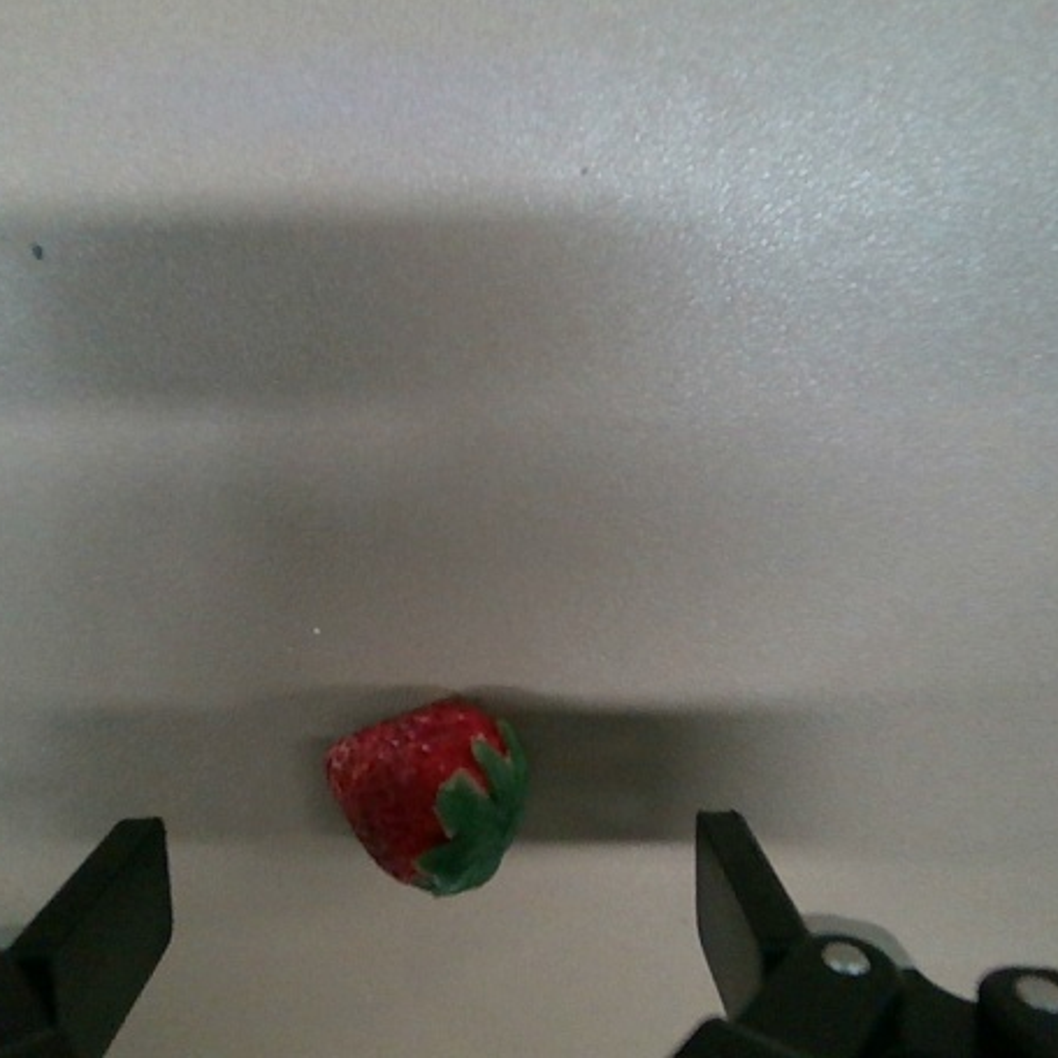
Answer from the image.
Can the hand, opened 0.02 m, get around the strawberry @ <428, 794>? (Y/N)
N
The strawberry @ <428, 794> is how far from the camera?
around 151 mm
